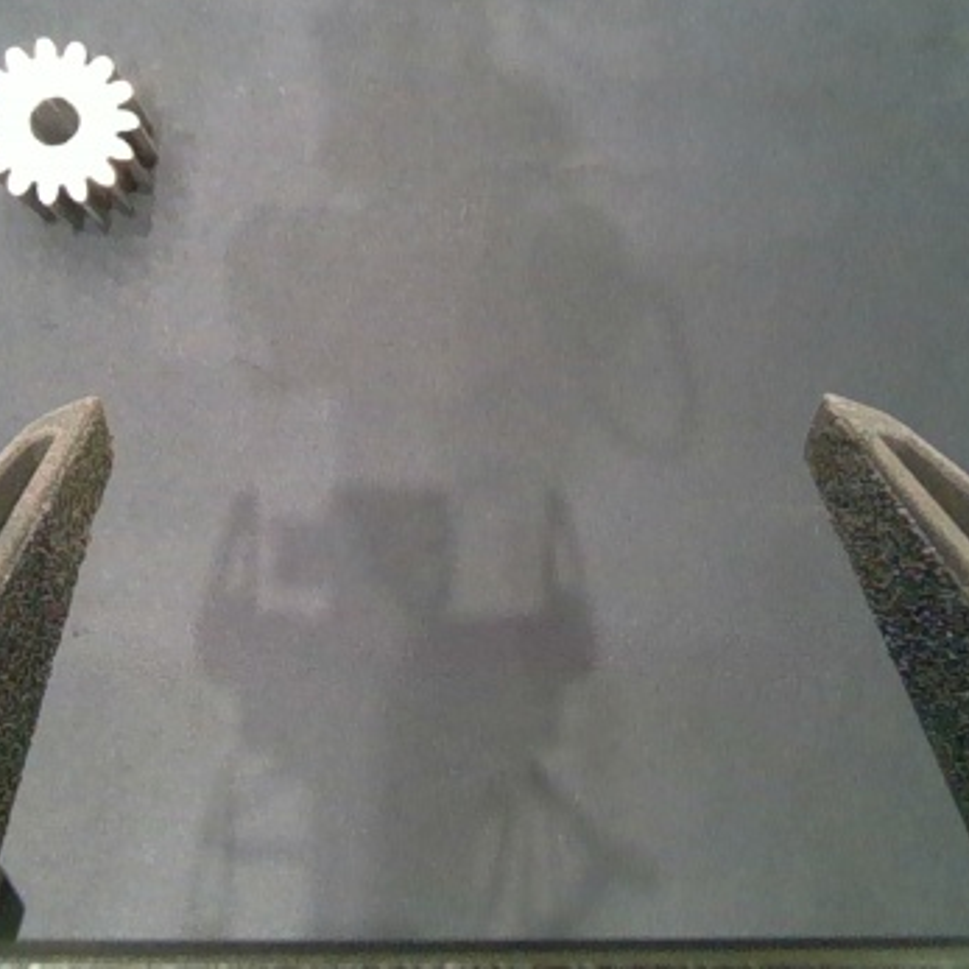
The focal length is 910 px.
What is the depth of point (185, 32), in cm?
30.5
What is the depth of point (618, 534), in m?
0.309
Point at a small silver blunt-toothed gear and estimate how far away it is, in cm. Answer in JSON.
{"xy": [62, 135], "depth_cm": 28.8}
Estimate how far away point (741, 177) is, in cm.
31.1
